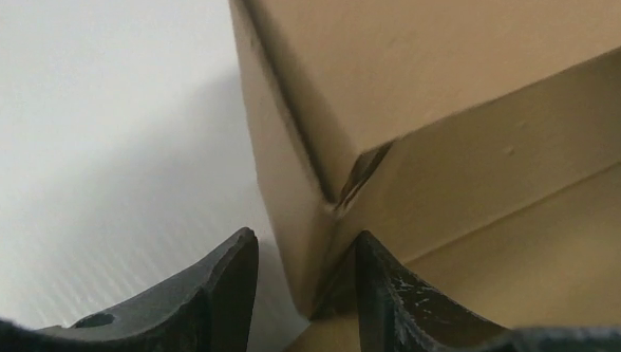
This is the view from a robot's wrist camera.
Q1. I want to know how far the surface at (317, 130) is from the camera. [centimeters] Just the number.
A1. 8.3

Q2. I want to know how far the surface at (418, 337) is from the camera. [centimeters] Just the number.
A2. 6.6

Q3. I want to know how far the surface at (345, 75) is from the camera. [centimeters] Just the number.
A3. 8.1

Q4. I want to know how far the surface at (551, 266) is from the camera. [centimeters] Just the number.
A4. 16.4

